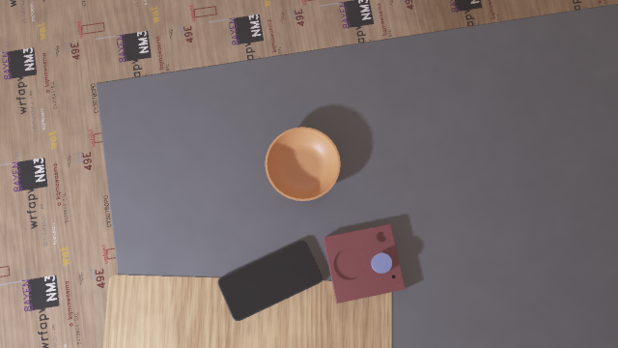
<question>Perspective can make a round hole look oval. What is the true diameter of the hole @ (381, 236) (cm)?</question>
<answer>1.5</answer>
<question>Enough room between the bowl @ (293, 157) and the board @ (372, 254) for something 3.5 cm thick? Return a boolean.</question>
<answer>True</answer>
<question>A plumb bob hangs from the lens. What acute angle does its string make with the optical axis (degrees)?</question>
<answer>11</answer>
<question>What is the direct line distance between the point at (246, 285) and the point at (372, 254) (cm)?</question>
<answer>19.1</answer>
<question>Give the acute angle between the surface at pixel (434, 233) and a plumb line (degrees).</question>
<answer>90</answer>
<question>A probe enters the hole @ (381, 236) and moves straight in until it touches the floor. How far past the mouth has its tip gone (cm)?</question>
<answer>0.6</answer>
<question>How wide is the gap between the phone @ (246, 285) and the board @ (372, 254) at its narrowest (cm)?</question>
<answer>1.3</answer>
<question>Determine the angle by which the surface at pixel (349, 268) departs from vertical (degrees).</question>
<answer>90</answer>
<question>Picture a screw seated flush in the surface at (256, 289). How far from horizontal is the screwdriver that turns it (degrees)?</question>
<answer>90</answer>
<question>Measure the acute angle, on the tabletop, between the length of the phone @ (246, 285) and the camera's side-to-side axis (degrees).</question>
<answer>25</answer>
